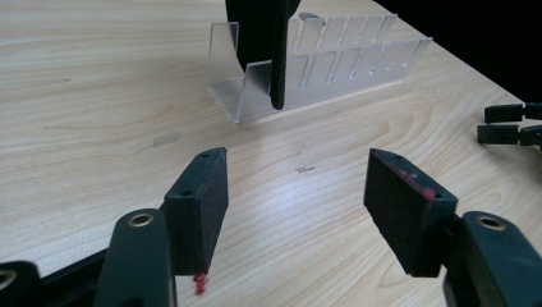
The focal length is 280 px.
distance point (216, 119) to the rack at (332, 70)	0.133 metres.
